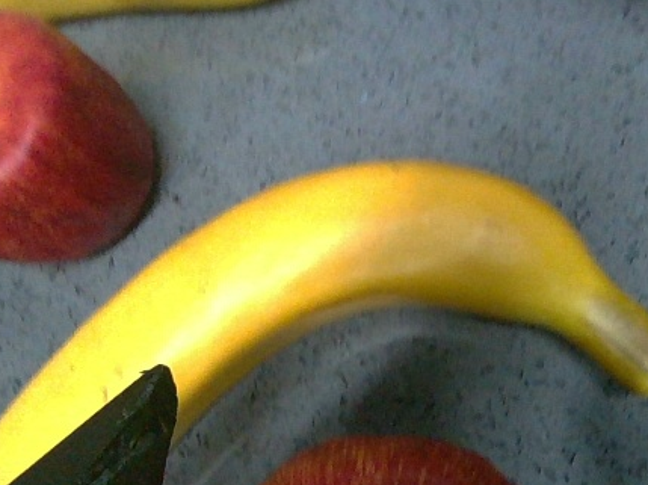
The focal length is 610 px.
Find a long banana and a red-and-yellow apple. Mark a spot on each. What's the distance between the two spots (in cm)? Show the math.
Long banana: at (337, 240), depth ≈ 14.5 cm
Red-and-yellow apple: at (18, 150), depth ≈ 14.8 cm
Offset across the image ≈ 8.2 cm
Depth offset = 14.8 - 14.5 = 0.3 cm
Distance = √(offset across the image² + depth offset²) = √(8.2² + 0.3²) = 8.2 cm
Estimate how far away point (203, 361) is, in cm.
14.5
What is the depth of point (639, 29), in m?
0.194
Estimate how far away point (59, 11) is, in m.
0.227
